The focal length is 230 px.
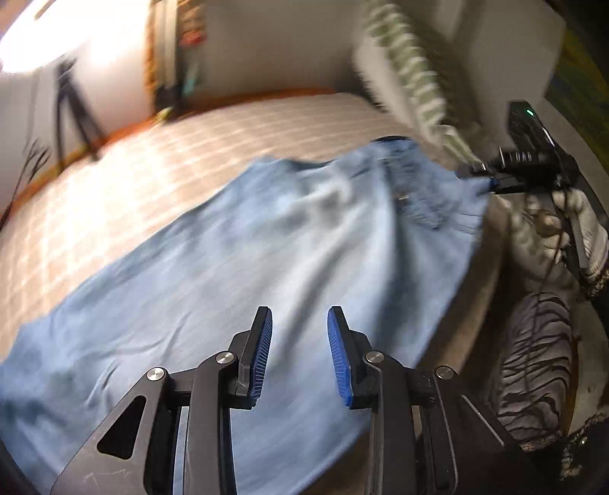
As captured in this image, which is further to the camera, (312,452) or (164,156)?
(164,156)

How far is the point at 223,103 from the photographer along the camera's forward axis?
394 millimetres

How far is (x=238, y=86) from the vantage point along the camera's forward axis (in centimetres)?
44.1

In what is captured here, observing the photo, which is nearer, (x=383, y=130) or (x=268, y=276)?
(x=268, y=276)

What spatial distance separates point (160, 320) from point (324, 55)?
2.360 ft

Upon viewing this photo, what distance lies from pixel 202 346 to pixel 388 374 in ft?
0.423

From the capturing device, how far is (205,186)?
24.0 centimetres

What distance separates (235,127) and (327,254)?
0.281 meters

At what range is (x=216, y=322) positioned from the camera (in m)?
0.154

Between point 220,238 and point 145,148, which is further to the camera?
point 145,148

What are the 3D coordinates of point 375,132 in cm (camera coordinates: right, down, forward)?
(14.8, -24.5, 41.8)

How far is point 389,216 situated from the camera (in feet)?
0.743

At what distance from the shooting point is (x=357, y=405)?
6.3 cm

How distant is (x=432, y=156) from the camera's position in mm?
421

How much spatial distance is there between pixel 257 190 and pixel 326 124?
0.884ft

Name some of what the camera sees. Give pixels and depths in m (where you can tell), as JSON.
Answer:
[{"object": "beige checked bed", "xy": [160, 160], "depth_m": 0.256}, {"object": "zebra-patterned cloth", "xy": [537, 366]}]

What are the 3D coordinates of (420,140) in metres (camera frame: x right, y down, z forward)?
(0.282, -0.270, 0.466)

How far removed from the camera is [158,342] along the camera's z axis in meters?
0.141
